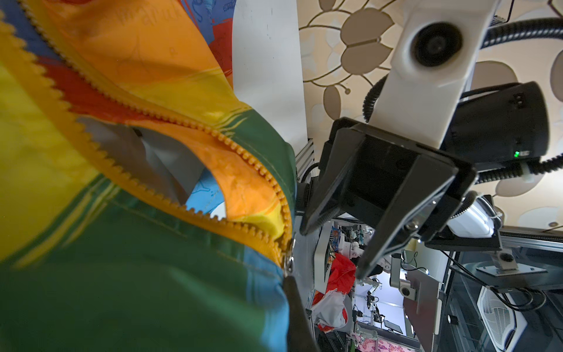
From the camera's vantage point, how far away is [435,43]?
0.111 m

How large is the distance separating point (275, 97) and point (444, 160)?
37.3 cm

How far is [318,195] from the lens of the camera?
0.117 meters

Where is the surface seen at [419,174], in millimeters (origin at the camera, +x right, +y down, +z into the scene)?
(83, -1, 118)

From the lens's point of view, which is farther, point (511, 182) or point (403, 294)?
point (403, 294)

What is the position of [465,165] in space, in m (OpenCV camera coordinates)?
(0.123, -0.006, 0.130)

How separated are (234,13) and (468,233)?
54.0 cm

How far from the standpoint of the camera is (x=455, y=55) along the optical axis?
0.108m

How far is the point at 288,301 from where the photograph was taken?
2.91 inches

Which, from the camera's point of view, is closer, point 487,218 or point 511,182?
point 487,218

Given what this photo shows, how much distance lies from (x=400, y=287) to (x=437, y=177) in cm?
79.2

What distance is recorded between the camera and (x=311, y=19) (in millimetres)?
589

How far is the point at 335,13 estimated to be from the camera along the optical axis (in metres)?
0.562

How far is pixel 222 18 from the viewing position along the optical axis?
250 mm

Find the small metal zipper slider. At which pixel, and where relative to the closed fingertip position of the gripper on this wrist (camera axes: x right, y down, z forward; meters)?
(288, 260), offset (0.004, -0.013, 0.002)

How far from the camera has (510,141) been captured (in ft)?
0.535

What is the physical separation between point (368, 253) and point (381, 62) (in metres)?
0.623

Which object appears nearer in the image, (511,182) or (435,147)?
(435,147)
